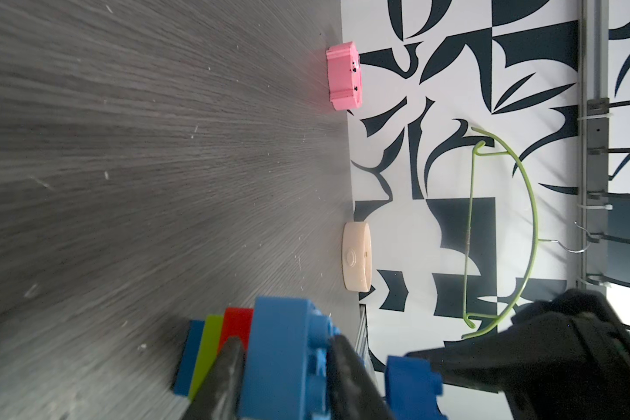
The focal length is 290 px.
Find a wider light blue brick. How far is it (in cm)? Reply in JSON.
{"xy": [283, 391], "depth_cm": 7.6}
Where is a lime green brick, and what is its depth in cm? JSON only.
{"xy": [210, 329], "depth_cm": 14.4}
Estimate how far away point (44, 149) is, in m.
0.094
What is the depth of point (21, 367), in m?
0.086
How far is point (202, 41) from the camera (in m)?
0.174
